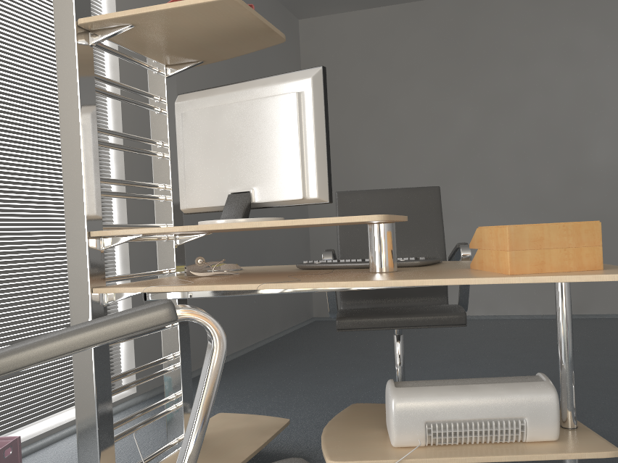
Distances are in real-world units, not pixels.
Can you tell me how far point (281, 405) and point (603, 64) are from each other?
4248 mm

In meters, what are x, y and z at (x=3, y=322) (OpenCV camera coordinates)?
(-1.27, 0.38, 2.71)

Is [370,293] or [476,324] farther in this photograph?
[476,324]

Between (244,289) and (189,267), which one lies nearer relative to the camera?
(244,289)

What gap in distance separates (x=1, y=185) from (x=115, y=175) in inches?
31.4

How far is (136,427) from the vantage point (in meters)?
2.01

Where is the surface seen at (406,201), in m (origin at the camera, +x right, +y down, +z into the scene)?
(0.45, -0.14, 2.95)

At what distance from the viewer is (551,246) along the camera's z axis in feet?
4.90

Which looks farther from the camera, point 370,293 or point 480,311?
point 480,311

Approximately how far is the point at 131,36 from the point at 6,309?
1.42 metres

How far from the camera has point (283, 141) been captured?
177 centimetres

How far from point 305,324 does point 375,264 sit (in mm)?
4331

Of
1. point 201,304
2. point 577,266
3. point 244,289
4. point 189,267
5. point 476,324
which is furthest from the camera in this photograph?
point 476,324

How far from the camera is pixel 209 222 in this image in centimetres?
175

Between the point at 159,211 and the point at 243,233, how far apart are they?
8.63 feet

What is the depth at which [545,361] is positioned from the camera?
154 inches

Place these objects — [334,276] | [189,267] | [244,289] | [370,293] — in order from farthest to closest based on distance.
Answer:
[370,293], [189,267], [334,276], [244,289]

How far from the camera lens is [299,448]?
2545 mm

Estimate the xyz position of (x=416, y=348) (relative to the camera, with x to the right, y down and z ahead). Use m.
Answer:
(0.77, 0.84, 4.56)

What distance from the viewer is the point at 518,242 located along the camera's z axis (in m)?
1.49

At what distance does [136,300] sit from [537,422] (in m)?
2.42

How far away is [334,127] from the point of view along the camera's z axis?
6312mm

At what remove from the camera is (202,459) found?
2.09m
